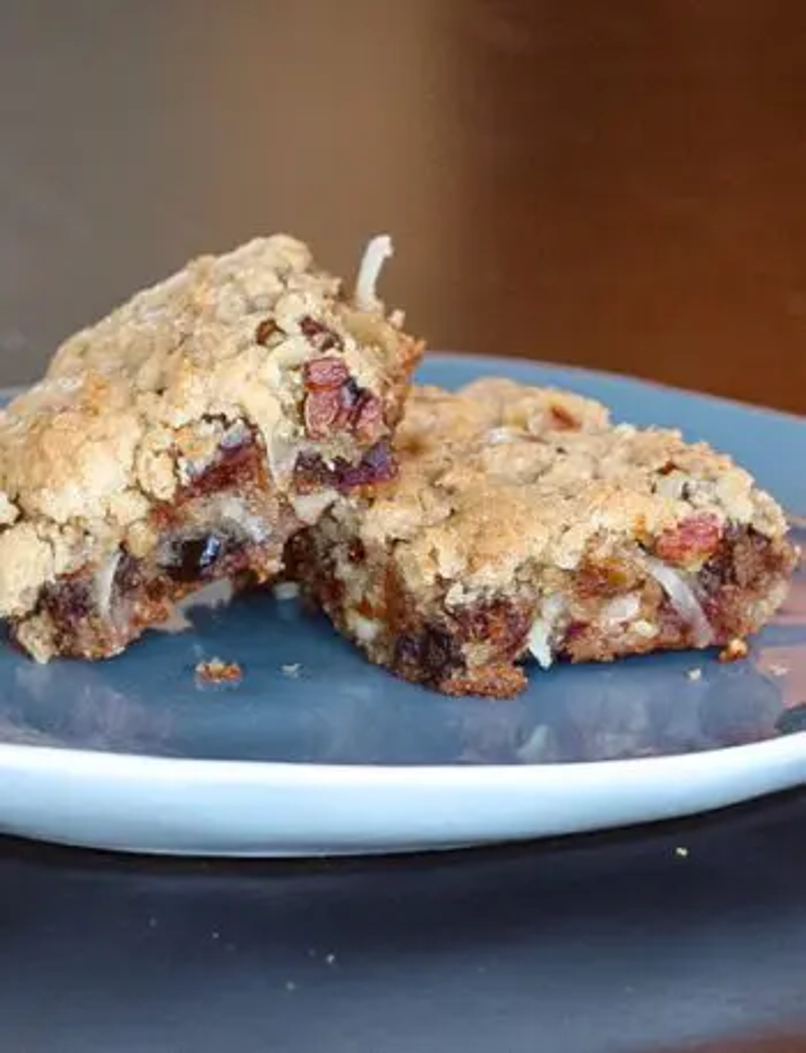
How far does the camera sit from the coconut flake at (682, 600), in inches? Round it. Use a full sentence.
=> Seen from the camera, the coconut flake at (682, 600) lies at a depth of 19 in.
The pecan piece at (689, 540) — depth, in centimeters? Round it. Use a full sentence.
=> The z-distance from the camera to the pecan piece at (689, 540) is 47 cm.
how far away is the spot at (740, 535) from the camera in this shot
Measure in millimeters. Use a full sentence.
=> The spot at (740, 535) has a depth from the camera of 476 mm.
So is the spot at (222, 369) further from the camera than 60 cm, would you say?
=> no
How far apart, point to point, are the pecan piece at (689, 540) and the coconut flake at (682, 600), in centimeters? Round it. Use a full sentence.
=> Taking depth into account, the pecan piece at (689, 540) and the coconut flake at (682, 600) are 1 cm apart.
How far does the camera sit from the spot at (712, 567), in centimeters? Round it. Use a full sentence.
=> Measured from the camera, the spot at (712, 567) is 48 cm away.
